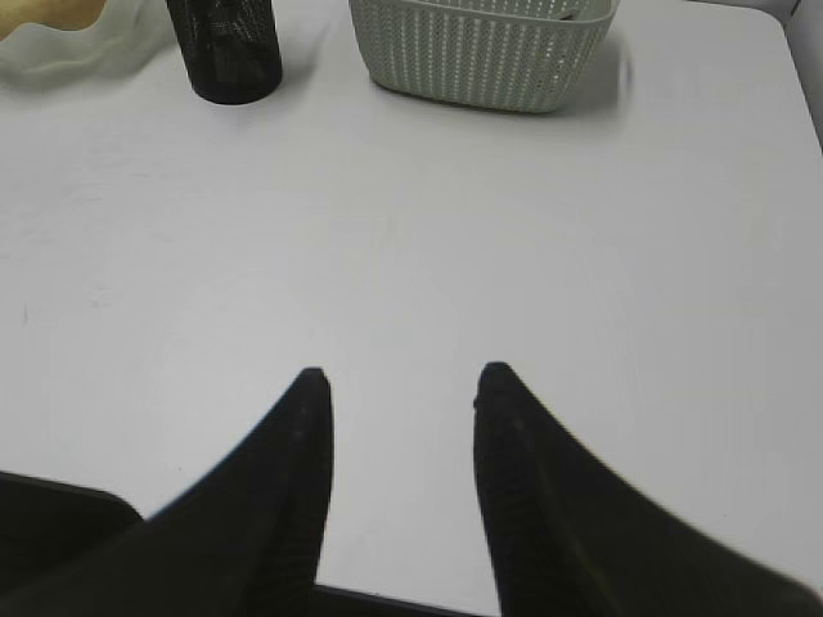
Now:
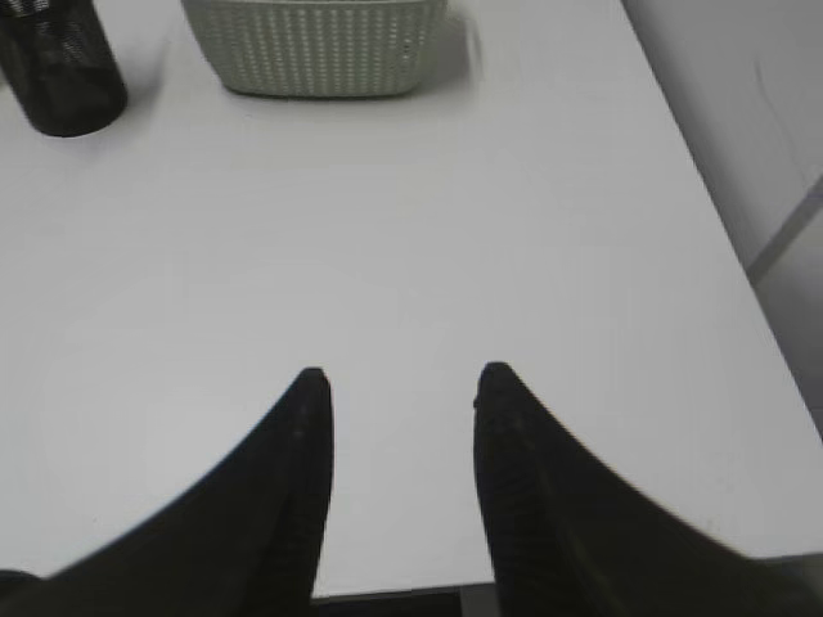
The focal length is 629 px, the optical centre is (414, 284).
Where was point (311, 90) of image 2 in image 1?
[456, 96]
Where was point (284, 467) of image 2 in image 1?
on the gripper
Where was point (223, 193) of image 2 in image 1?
[352, 182]
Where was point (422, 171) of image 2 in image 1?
[550, 194]
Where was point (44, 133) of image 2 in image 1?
[202, 97]
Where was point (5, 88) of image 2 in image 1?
[177, 49]
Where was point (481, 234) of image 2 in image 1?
[601, 269]
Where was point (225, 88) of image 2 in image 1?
[373, 81]
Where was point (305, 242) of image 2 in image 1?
[421, 244]
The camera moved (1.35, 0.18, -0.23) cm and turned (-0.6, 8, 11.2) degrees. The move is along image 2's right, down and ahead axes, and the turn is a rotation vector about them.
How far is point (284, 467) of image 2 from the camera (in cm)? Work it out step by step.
Same point in image 1: it moves with the camera, so can't triangulate
Depth ≈ 8.3 cm
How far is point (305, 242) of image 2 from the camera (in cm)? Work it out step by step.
Same point in image 1: (421, 244)
Lens distortion: small
With the camera's turn undone = (421, 244) rotated by (0.6, -8, -11.2) degrees = (325, 245)
Shift in x = 325 - 305 = 20 px
Pixels from centre = 325 - 414 = -89 px
Depth = (focal length * move right - pixels from centre * move ahead) / shift = (629 * 1.35 - (-89) * (-0.23)) / 20 = (849.15 - 20.47) / 20 = 828.68 / 20 = 41.4 cm
